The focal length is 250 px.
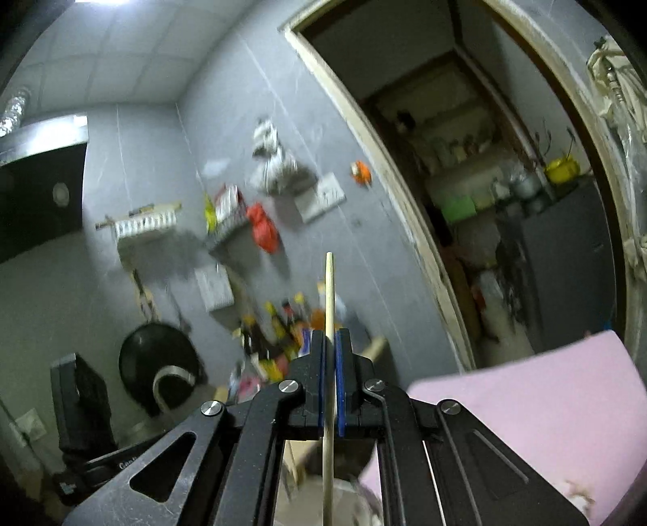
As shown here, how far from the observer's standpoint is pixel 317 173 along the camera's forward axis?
0.747 m

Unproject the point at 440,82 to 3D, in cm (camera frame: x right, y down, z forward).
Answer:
(91.3, -151.0, 138.1)

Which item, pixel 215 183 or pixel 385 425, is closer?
pixel 385 425

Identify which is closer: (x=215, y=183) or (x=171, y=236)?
(x=171, y=236)

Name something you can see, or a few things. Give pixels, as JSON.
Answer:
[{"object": "thin wooden chopstick", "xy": [330, 291]}, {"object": "pink tablecloth", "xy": [526, 409]}]

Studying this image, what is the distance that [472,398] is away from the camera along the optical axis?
33.8cm

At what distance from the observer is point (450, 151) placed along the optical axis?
154.5 cm

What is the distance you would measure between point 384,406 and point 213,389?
0.938 m

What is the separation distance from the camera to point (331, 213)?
2.516 feet

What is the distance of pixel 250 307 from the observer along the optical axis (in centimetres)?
106.9

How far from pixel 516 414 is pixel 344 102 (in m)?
0.868

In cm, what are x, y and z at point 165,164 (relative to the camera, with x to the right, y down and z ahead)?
(-76.0, -51.4, 92.1)

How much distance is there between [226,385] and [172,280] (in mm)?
456

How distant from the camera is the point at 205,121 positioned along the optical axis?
93.8 cm

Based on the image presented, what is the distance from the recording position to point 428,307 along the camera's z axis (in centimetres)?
69.9

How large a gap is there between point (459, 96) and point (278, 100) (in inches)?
60.79

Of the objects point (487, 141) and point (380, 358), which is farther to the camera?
point (487, 141)

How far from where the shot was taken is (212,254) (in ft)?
3.295
